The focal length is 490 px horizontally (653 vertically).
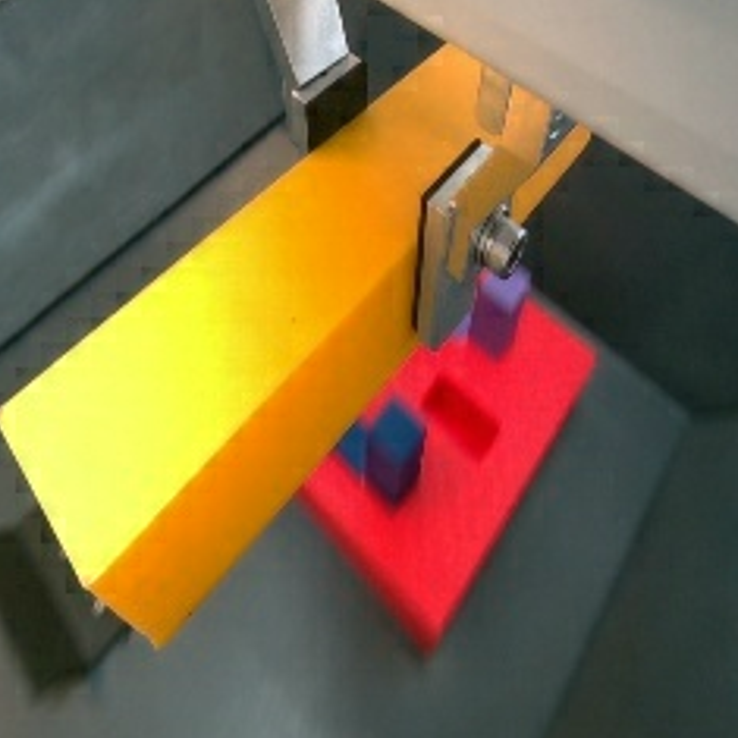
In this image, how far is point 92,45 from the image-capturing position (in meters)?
0.521

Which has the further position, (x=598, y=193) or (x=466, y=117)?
(x=598, y=193)

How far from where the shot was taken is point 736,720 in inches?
11.38

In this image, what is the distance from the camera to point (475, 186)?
12.2 cm

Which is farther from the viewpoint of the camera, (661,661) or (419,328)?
(661,661)

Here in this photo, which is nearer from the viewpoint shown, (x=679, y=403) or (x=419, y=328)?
(x=419, y=328)

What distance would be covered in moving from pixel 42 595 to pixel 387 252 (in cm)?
38.8

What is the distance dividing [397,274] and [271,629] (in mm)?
311

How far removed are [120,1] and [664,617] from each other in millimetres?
683

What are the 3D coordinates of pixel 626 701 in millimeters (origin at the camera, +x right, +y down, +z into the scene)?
(173, 168, 330)

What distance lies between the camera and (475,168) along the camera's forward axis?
12.4cm

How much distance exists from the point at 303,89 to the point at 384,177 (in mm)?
31

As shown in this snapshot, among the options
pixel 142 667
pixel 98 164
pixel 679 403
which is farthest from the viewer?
pixel 98 164

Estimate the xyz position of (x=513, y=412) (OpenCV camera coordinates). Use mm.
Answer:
(117, 27, 401)

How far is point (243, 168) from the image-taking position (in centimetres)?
60.0

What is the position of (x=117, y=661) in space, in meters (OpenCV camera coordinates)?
(-0.193, 0.168, 0.368)

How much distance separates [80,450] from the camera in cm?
10.4

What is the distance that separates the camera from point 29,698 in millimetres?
356

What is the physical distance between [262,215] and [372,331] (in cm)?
4.0

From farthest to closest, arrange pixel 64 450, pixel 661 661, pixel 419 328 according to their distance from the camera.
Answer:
pixel 661 661 → pixel 419 328 → pixel 64 450

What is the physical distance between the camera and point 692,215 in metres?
0.393

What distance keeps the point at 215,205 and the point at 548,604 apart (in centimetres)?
46.9

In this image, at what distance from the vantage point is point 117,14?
0.533m
